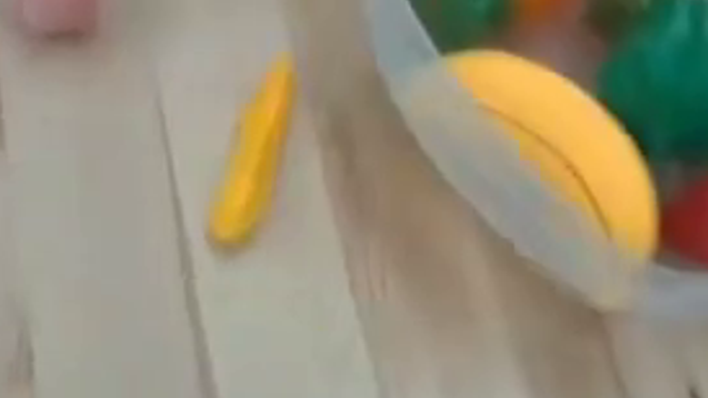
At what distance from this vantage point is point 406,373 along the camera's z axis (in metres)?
0.246

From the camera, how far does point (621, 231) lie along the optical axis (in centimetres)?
24.1

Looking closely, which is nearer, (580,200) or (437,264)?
(580,200)

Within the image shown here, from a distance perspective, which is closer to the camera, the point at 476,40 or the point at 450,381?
the point at 450,381

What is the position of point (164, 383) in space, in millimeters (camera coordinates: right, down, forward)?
(-50, 50, 236)

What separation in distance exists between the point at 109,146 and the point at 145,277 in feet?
0.142

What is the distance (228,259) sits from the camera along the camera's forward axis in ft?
0.837

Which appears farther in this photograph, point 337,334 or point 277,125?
point 277,125

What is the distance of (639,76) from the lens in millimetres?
259

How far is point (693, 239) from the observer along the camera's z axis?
10.05 inches

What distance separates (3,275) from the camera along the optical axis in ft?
0.801

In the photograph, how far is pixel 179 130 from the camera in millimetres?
273

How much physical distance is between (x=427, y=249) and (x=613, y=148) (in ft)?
0.215

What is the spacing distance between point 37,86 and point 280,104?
69 mm

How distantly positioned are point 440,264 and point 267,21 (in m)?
0.101

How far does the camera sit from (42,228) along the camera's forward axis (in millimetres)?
252

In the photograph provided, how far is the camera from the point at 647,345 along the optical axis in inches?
10.27

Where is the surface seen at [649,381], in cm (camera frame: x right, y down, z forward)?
(9.5, 5.8, 25.5)

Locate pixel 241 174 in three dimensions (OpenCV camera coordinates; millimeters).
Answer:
(-32, -6, 262)

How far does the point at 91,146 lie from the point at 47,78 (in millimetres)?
26

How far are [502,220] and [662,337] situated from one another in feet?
0.224
